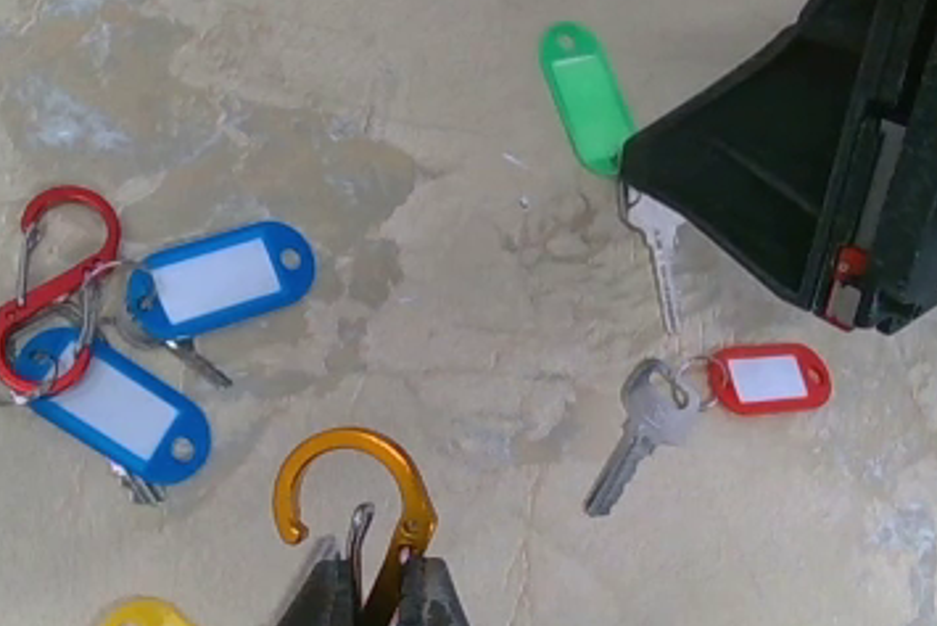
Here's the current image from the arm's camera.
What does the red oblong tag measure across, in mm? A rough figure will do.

About 22 millimetres across.

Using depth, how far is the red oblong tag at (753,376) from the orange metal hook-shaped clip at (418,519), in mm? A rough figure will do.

It's about 201 millimetres.

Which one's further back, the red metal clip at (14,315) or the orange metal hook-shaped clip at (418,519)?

The red metal clip is deeper.

